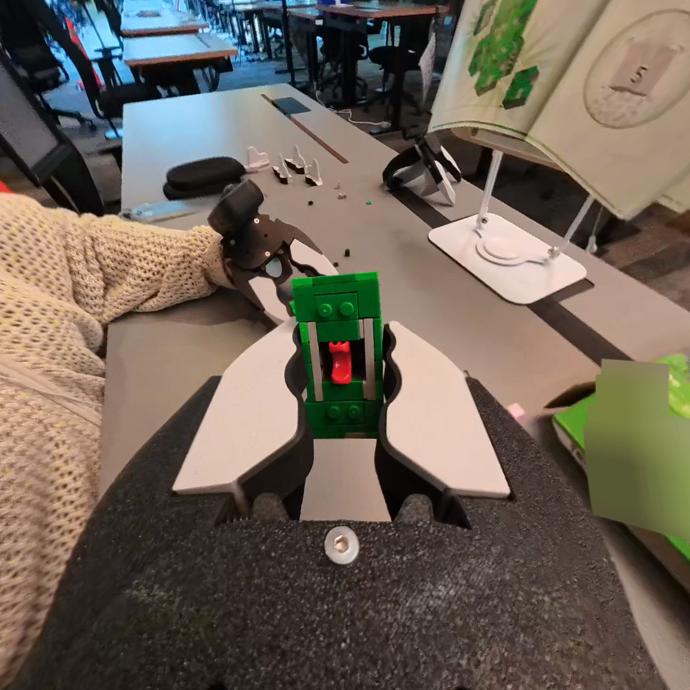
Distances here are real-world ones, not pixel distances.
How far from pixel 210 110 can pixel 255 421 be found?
158.4cm

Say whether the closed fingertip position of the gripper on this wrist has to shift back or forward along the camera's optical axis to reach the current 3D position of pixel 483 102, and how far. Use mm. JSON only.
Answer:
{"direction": "forward", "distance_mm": 210}

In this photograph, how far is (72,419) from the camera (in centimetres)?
29.5

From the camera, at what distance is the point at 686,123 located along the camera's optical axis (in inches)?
10.64

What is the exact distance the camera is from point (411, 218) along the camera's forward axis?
583 mm

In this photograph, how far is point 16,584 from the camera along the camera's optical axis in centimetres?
21.6

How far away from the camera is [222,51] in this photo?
205.6 centimetres

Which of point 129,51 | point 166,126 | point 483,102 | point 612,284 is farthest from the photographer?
point 129,51

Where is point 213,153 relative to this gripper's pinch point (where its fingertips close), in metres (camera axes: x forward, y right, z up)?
(0.751, -0.406, 0.583)

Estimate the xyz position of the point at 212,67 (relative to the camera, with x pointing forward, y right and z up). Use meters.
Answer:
(2.153, -0.987, 2.062)

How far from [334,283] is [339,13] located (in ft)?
13.62

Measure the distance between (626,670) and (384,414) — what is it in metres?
0.06

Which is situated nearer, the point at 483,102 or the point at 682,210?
the point at 682,210

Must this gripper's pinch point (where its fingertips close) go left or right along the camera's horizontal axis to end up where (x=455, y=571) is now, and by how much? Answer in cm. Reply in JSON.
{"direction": "right", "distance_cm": 1.7}

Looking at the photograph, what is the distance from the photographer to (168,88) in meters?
2.22

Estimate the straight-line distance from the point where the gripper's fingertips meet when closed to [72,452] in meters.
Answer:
0.32

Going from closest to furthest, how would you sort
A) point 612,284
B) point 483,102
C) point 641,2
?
point 641,2 < point 483,102 < point 612,284

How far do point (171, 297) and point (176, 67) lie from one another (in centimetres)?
271.6

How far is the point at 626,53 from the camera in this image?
0.898 ft

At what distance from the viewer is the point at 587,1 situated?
0.29 meters

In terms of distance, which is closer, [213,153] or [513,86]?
[513,86]

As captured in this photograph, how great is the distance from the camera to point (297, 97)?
4.259 ft

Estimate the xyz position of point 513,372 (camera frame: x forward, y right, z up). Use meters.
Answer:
(0.356, 0.207, -0.034)

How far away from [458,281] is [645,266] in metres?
1.88

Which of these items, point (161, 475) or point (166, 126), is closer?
point (161, 475)

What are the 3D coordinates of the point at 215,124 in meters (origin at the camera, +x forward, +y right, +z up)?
(1.071, -0.478, 0.814)

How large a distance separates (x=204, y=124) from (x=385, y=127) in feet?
8.66
